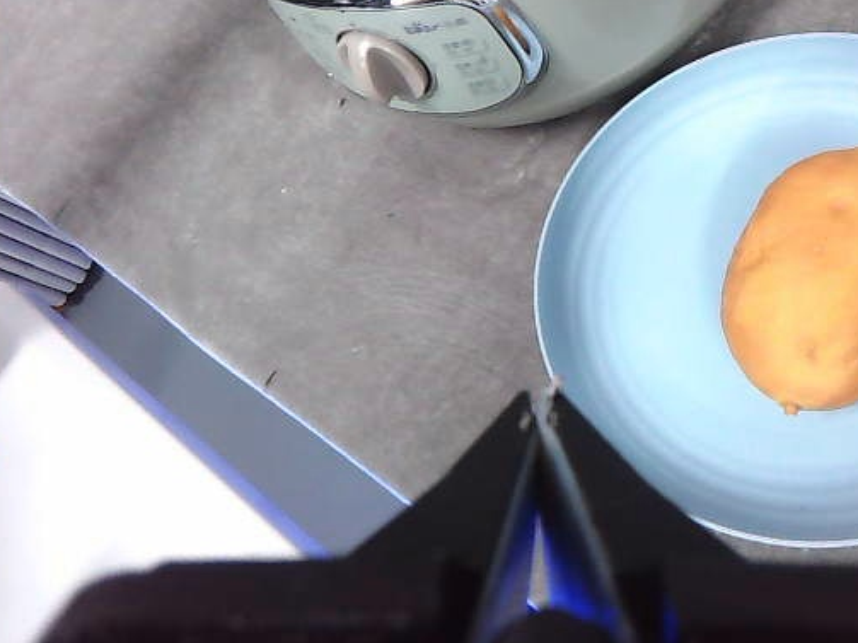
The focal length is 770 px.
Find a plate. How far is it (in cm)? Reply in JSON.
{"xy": [647, 232], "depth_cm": 33.4}
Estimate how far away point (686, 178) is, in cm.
33.7
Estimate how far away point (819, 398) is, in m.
0.253
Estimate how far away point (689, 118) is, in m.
0.339
